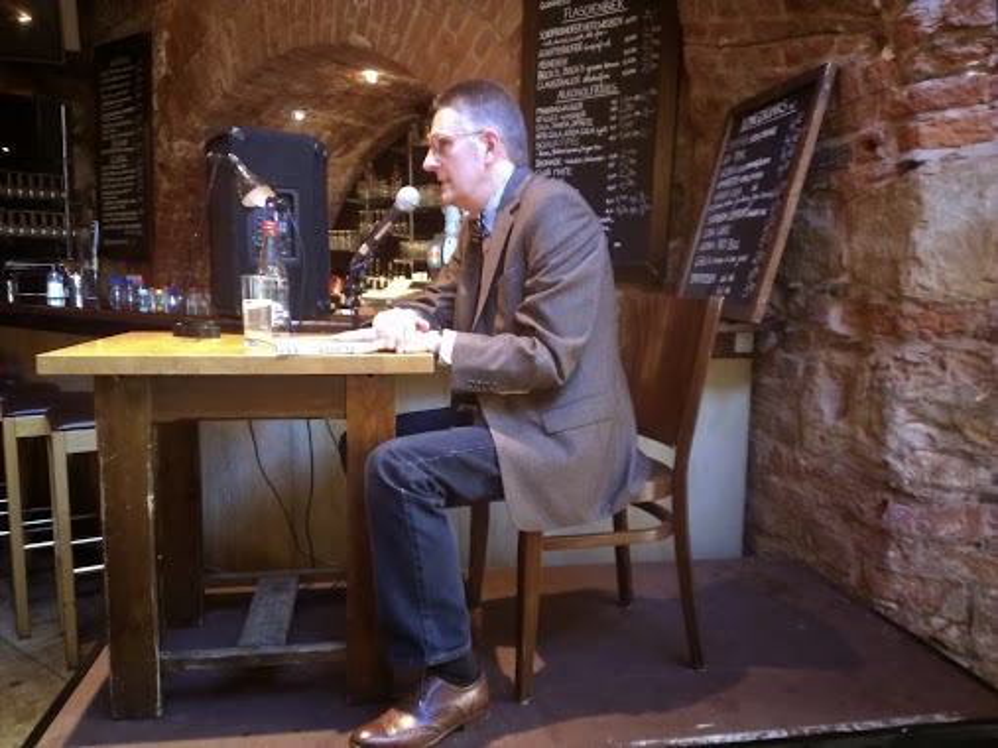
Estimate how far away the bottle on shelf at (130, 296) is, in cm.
345.1
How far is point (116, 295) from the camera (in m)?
3.460
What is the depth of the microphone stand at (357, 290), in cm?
218.8
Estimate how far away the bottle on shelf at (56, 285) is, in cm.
374.8
